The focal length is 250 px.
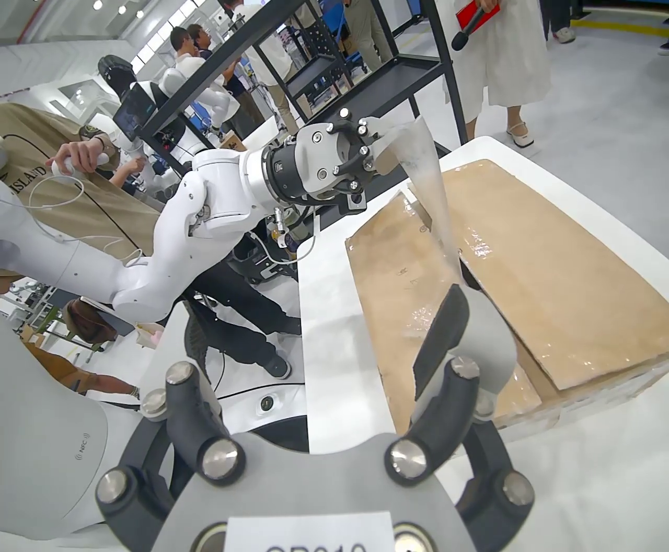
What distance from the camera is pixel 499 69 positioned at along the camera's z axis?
1006 millimetres

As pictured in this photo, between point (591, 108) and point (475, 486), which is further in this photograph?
point (591, 108)

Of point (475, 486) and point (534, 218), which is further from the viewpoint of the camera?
point (534, 218)

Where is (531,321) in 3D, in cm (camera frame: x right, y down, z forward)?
(16.6, 3.8, 20.0)

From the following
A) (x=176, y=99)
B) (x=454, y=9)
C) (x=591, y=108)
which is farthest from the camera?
(x=591, y=108)

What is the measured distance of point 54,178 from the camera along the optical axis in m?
0.57

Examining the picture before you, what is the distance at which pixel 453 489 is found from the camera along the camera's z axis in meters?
0.30

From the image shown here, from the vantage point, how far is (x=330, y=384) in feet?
1.52

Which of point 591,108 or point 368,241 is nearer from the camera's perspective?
point 368,241

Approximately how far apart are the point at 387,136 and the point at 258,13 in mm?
573

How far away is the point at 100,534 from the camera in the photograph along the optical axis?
1.119 ft

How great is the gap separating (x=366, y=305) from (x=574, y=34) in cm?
284.6

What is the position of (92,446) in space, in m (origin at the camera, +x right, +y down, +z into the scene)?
(-0.348, 0.251, 0.345)

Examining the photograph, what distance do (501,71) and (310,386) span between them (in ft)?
4.77

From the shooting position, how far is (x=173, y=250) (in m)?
0.36

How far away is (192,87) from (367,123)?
1.871 feet

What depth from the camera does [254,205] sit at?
12.51 inches

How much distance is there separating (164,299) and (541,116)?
2048 millimetres

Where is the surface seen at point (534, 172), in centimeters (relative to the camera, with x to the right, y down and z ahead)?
(42.2, -21.2, 49.0)

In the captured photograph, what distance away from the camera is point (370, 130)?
0.819ft

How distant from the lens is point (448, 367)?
0.07 meters

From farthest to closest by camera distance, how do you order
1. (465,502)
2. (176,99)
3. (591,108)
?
(591,108)
(176,99)
(465,502)

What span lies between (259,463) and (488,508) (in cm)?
5.5
